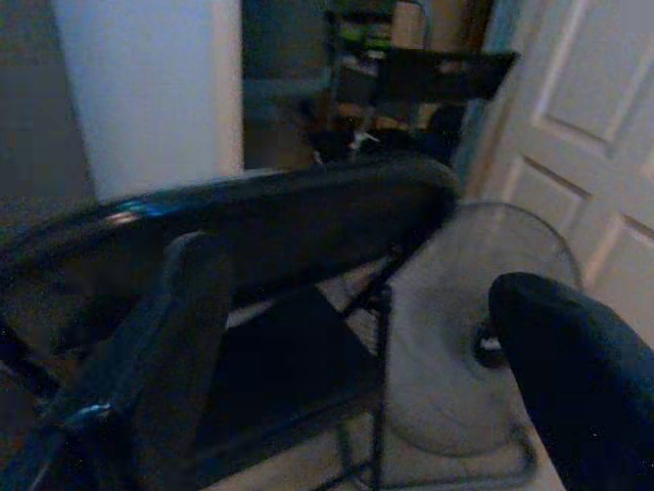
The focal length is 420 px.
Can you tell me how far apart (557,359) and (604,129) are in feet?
3.178

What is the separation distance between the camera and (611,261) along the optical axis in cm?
85.9

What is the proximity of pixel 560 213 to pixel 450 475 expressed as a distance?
621 millimetres

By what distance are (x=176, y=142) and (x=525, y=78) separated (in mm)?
853

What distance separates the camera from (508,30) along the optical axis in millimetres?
1151

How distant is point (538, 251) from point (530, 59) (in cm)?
60.4

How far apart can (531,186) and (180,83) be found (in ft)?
2.784

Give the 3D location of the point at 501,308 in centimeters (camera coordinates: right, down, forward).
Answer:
(4.1, 1.5, 10.0)

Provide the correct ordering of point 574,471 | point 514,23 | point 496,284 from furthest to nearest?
point 514,23 → point 496,284 → point 574,471

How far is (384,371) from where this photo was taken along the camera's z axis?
1.820 ft

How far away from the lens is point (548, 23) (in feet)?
3.175

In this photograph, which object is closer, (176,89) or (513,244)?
(513,244)

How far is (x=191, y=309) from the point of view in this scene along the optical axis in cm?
7.7

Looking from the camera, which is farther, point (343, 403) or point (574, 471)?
point (343, 403)

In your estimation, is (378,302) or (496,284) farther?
(378,302)

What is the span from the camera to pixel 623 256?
2.734ft

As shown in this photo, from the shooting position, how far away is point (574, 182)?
927 millimetres

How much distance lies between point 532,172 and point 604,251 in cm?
26.1

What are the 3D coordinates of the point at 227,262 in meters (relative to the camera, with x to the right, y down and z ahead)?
(-0.025, 0.004, 0.102)

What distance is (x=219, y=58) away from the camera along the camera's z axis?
2.735 ft

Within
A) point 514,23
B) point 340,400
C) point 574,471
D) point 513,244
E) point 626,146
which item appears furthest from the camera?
point 514,23

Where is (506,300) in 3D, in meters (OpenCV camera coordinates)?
(0.041, 0.013, 0.098)

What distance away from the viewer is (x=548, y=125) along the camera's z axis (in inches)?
38.65
